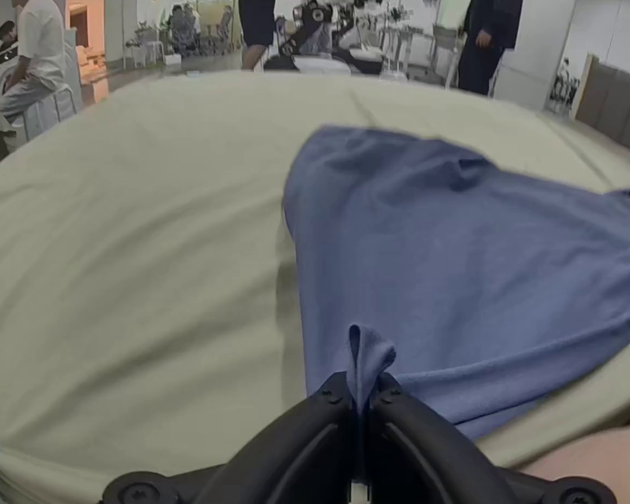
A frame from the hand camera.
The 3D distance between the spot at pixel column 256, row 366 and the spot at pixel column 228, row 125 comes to 40.8 cm.
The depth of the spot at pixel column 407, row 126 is 49.8 cm.
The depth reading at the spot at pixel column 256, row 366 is 15.7 cm.
